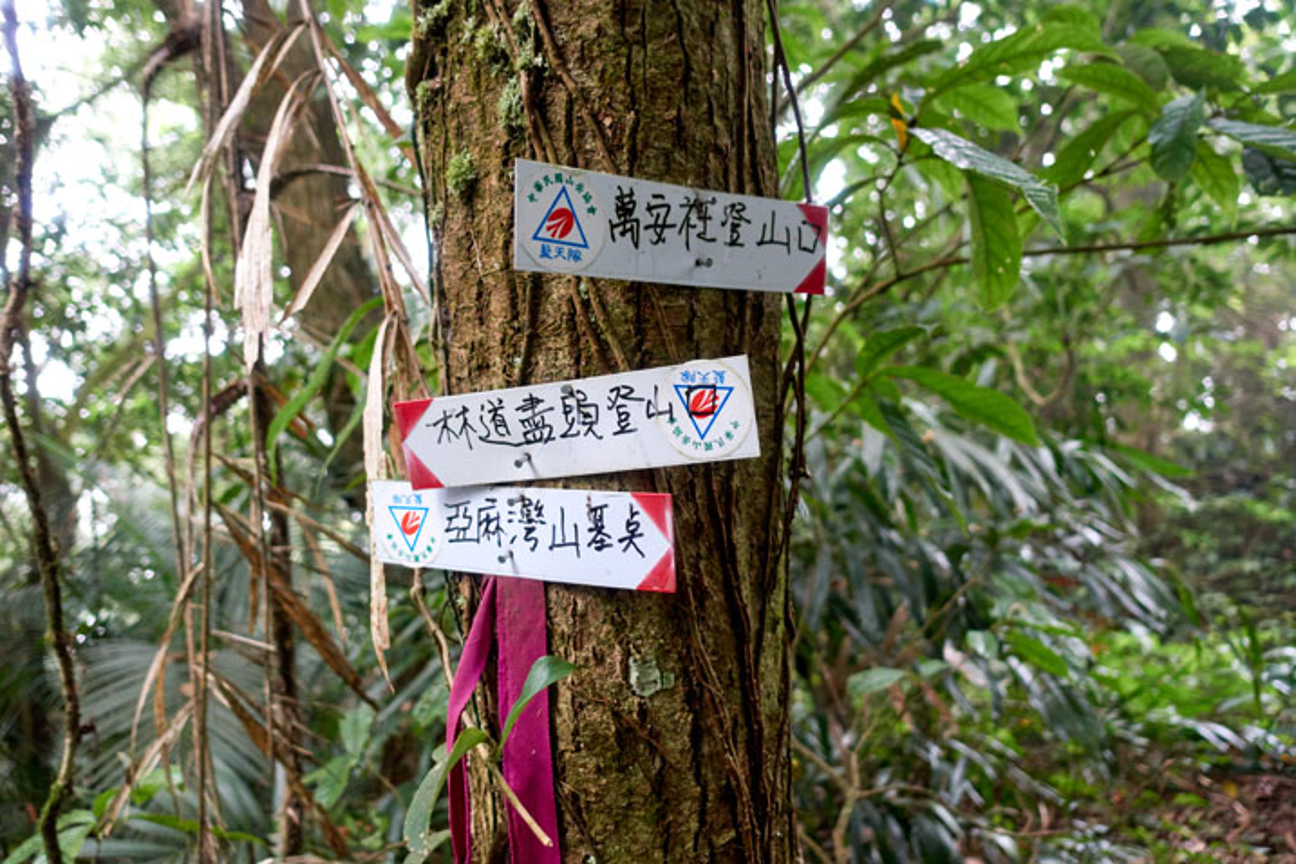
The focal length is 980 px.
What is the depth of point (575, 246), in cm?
52.7
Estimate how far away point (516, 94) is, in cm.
55.0
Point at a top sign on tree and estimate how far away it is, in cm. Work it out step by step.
Location: (662, 232)
Endpoints: (514, 214), (825, 253)
Size in pixels = √((825 − 514)² + (253 − 214)²) = 313 px
True size ≈ 17.1 cm
Distance = focal length × true size / size in pixels = 980 × 17.1 / 313 = 53.5 cm
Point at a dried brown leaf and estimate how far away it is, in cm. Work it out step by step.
Location: (262, 234)
Endpoints: (244, 364), (302, 75)
Size in pixels = √((302 − 244)² + (364 − 75)²) = 295 px
True size ≈ 20.4 cm
Distance = focal length × true size / size in pixels = 980 × 20.4 / 295 = 67.8 cm
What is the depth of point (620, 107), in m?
0.540
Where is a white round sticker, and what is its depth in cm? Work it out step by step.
Location: (559, 219)
Endpoints: (541, 167), (577, 270)
Size in pixels = √((577 − 541)² + (270 − 167)²) = 109 px
True size ≈ 5.8 cm
Distance = focal length × true size / size in pixels = 980 × 5.8 / 109 = 52.1 cm
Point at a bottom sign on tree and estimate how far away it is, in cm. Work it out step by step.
Location: (530, 532)
Endpoints: (375, 521), (671, 546)
Size in pixels = √((671 − 375)² + (546 − 521)²) = 297 px
True size ≈ 16.5 cm
Distance = focal length × true size / size in pixels = 980 × 16.5 / 297 = 54.4 cm
